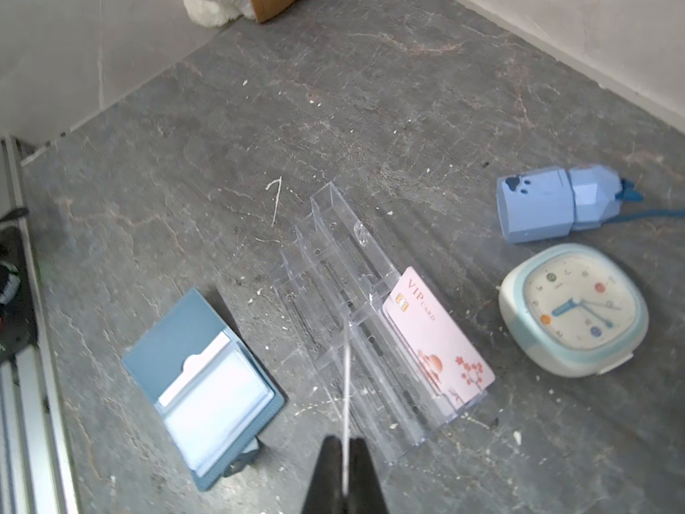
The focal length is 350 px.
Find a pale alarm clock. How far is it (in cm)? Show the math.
Position in the image: (573, 310)
Endpoints: (520, 345), (629, 278)
Size in the image = sqrt((629 - 520)^2 + (345 - 278)^2) = 128 px
Actual size: about 10.2 cm
Distance from the camera = focal length * actual size / size in the image = 350 * 10.2 / 128 = 27.9 cm
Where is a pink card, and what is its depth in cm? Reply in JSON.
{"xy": [455, 368], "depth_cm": 23.3}
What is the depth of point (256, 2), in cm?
56.2
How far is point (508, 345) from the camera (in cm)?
32.0
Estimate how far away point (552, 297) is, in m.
0.303
